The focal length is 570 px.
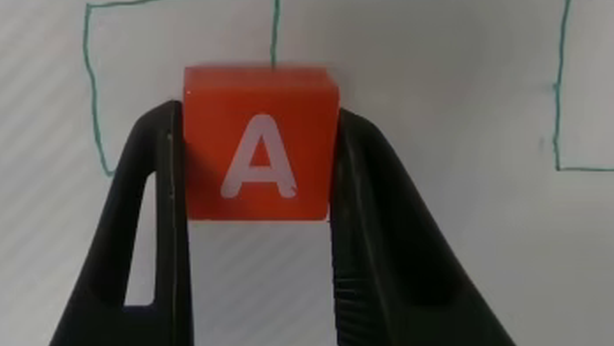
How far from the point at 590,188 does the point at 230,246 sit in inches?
3.66

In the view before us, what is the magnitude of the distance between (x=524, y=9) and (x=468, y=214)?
0.051 meters

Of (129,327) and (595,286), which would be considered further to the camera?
(595,286)

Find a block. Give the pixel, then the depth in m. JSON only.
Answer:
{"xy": [256, 142], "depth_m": 0.109}

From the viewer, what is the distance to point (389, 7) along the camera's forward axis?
0.427 ft

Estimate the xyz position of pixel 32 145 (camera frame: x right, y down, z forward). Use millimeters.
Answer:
(-63, -6, 122)

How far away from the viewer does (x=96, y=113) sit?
123 millimetres

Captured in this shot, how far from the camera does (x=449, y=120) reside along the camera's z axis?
14.4 cm

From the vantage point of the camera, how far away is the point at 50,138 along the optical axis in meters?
0.123

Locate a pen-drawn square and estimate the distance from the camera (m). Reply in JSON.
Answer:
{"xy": [177, 55], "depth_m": 0.123}

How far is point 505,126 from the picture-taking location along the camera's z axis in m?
0.148

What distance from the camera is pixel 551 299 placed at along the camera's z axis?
0.171 m

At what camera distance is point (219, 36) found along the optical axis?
0.123 m

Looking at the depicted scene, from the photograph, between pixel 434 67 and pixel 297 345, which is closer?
pixel 434 67

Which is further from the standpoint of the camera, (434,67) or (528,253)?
(528,253)

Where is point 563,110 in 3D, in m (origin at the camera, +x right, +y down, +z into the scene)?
(0.061, -0.015, 0.149)

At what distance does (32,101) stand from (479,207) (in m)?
0.112

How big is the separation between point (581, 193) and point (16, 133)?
0.141m

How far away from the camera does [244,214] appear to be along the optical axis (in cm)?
11.6
